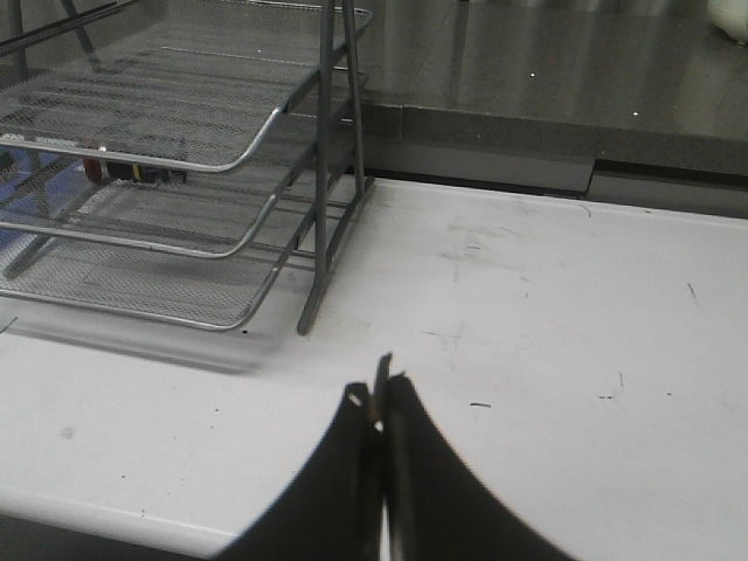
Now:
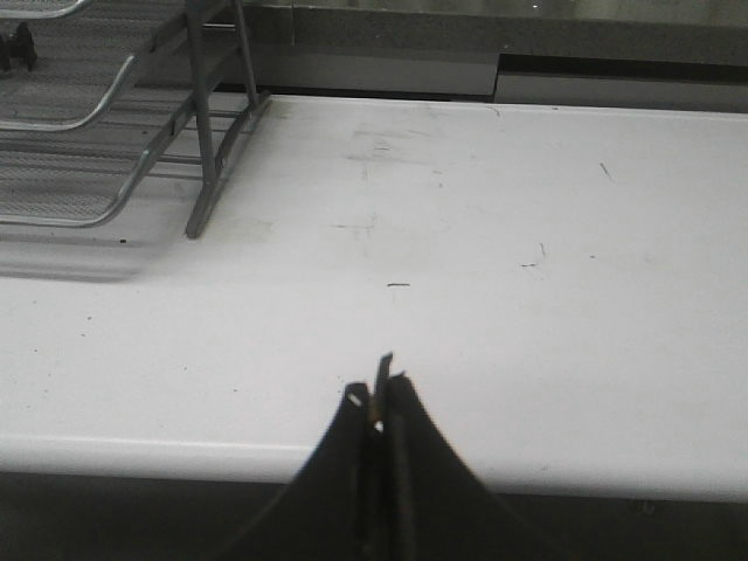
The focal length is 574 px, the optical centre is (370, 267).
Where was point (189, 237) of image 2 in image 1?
[300, 333]
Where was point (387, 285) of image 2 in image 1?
[470, 404]
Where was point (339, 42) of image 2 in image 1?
[443, 139]
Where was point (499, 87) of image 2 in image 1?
[593, 185]
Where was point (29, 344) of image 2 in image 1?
[170, 431]
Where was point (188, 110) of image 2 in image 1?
[310, 221]
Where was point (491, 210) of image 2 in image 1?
[574, 329]
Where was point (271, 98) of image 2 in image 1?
[376, 183]
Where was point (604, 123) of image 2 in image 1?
[697, 233]
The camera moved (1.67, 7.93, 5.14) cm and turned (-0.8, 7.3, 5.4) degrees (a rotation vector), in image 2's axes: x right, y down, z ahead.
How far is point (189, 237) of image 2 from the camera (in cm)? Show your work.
In image 1: (300, 333)
Lens distortion: small
With the camera's turn undone = (300, 333) rotated by (0.8, -7.3, -5.4) degrees = (231, 336)
Disparity in y = 336 − 237 = 99 px
Pixels from centre = 336 − 267 = 69 px
Depth = (focal length × move down − pixels from centre × move ahead) / disparity = (574 × 7.93 − 69 × 5.14) / 99 = (4551.82 − 354.66) / 99 = 4197.16 / 99 = 42.4 cm
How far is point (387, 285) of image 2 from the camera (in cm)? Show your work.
In image 1: (470, 404)
Lens distortion: small
With the camera's turn undone = (470, 404) rotated by (0.8, -7.3, -5.4) degrees = (408, 387)
Disparity in y = 387 − 285 = 102 px
Pixels from centre = 387 − 267 = 120 px
Depth = (focal length × move down − pixels from centre × move ahead) / disparity = (574 × 7.93 − 120 × 5.14) / 102 = (4551.82 − 616.8) / 102 = 3935.02 / 102 = 38.6 cm
